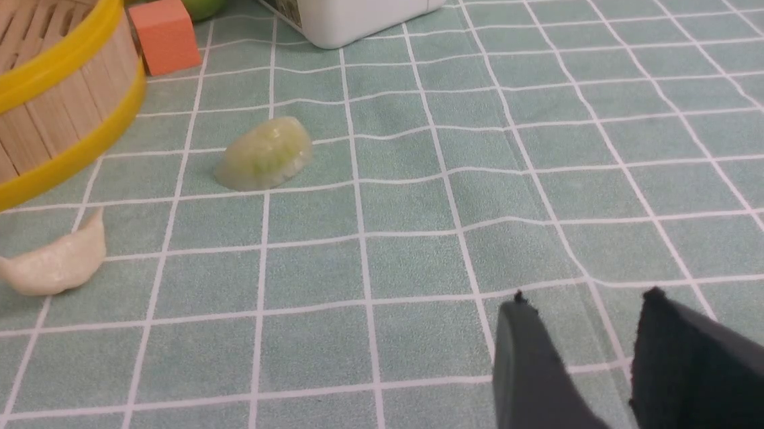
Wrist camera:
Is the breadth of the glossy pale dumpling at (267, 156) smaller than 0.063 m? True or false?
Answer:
True
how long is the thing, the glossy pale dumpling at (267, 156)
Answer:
0.054 m
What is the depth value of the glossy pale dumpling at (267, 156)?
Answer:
0.319 m
